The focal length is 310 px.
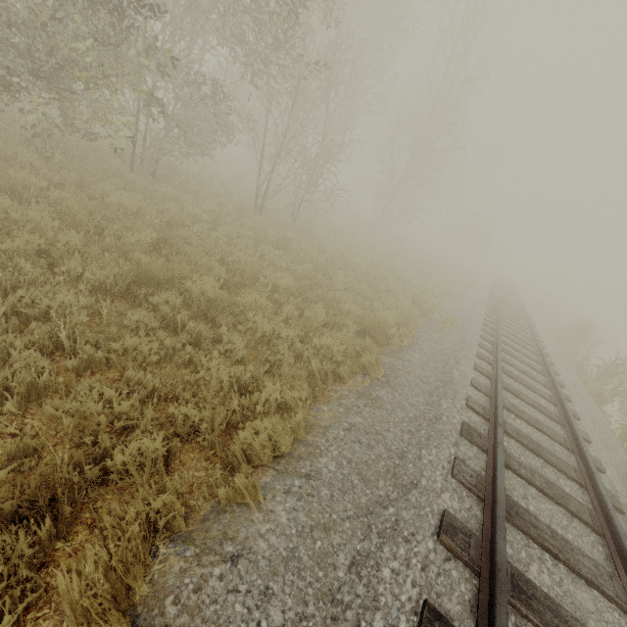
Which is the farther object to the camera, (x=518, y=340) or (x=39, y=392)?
(x=518, y=340)

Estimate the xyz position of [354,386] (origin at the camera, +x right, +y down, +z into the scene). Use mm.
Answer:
(666, 1195, 5133)

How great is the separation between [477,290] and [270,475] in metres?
19.7

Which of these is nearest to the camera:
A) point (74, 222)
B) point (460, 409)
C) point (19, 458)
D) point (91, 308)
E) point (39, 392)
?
point (19, 458)

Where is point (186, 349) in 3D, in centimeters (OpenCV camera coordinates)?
(-183, 51, 451)

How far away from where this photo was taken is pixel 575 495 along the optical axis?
15.0ft

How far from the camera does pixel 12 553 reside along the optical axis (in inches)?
82.5

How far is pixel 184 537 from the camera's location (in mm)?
2438

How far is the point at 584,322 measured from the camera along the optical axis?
18.3m

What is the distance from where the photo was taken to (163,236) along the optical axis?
684 cm

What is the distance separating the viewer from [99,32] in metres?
5.89

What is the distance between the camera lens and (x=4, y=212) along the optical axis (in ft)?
18.0

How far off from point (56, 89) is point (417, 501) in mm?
11092

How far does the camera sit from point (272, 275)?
7.72 metres

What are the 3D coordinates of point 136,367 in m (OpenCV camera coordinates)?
(-2.21, 0.68, 3.91)

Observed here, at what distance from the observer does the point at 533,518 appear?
368 centimetres

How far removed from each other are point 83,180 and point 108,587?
8860mm

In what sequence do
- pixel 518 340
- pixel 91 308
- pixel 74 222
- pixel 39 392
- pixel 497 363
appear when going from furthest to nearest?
pixel 518 340 > pixel 497 363 > pixel 74 222 > pixel 91 308 > pixel 39 392

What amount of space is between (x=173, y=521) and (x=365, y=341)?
4866 mm

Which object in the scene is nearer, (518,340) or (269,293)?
(269,293)

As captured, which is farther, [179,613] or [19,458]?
[19,458]

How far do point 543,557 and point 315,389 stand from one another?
324 cm
